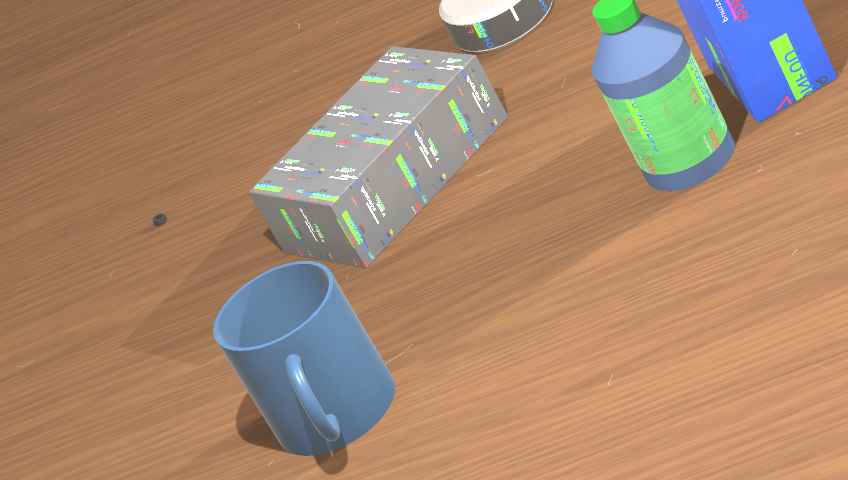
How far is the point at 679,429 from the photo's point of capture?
1926 mm

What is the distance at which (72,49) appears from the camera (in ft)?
8.966

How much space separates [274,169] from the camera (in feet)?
7.476

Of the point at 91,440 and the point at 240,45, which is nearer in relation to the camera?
the point at 91,440

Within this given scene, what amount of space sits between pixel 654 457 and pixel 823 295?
15.8cm

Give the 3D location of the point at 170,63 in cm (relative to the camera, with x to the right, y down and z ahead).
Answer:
(-21.4, -14.9, 262.7)

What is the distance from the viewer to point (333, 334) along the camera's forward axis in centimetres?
204.0

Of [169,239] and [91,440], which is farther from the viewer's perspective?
[169,239]

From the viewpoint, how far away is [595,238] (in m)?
2.134

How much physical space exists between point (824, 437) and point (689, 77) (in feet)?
1.108

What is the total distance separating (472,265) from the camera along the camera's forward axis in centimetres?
217.5

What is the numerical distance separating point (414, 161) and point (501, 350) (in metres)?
0.226

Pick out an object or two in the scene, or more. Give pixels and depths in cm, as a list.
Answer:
- mug (305, 358): 203.3 cm

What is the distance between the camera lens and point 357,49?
8.202 feet

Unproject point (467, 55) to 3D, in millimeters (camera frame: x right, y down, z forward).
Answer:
(32, -136, 2285)

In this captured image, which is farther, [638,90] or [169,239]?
[169,239]

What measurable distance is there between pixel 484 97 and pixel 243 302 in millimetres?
296

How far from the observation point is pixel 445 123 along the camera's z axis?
7.444 feet
